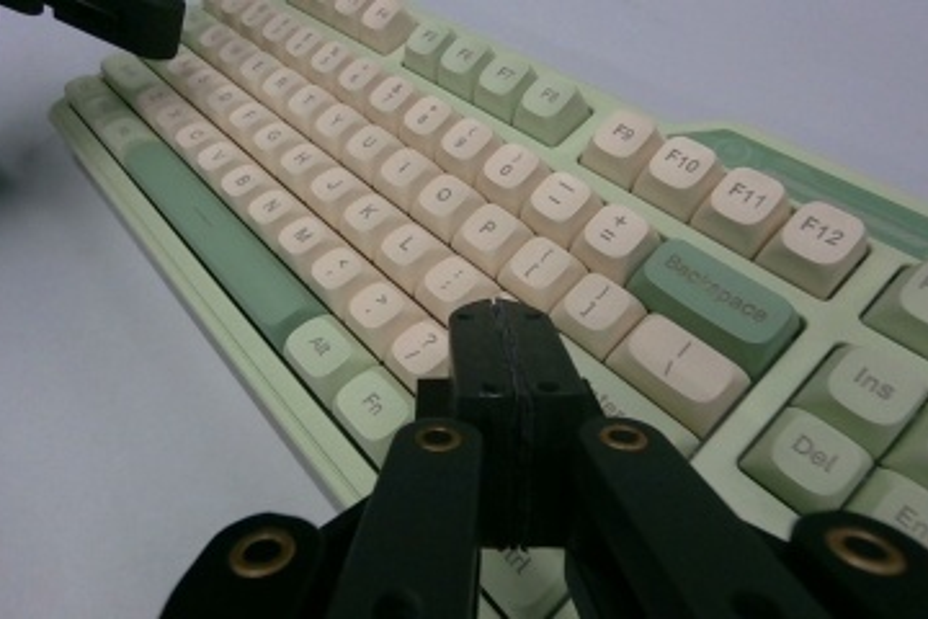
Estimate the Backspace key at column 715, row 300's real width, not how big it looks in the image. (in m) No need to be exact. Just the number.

0.02

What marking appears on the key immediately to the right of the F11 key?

The key is marked with the label "F12".

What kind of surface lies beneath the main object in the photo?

A plain, pale greyish surface

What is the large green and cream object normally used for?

Typing on a computer

